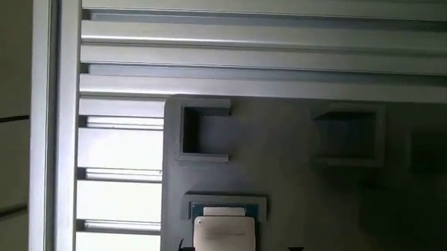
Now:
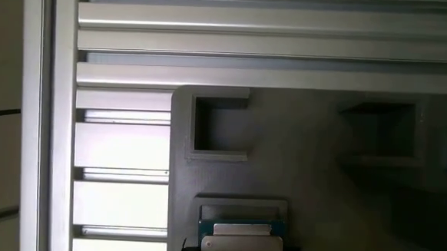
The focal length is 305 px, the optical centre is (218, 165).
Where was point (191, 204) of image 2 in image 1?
[182, 201]
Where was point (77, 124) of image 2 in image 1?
[80, 129]
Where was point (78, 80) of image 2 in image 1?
[81, 89]
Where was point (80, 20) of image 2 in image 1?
[82, 36]
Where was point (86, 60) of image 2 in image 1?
[88, 71]
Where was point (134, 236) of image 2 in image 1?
[131, 229]
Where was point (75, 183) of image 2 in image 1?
[78, 182]
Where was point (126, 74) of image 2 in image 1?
[124, 85]
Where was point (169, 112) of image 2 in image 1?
[162, 118]
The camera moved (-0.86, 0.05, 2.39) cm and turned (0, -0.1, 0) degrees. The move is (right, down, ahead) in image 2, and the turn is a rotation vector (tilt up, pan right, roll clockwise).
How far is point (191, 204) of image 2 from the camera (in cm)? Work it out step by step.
In image 1: (182, 201)
Lens distortion: small
With the camera's turn undone = (182, 201) rotated by (0, 0.1, 0) degrees = (183, 201)
Shift in x = 183 - 191 = -8 px, too small to triangulate
Estimated depth ≈ 19.5 cm
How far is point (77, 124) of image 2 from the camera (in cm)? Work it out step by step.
In image 1: (80, 129)
Lens distortion: small
With the camera's turn undone = (80, 129) rotated by (0, 0.1, 0) degrees = (81, 129)
Shift in y = 129 - 124 = 5 px, too small to triangulate
Estimated depth ≈ 20.4 cm
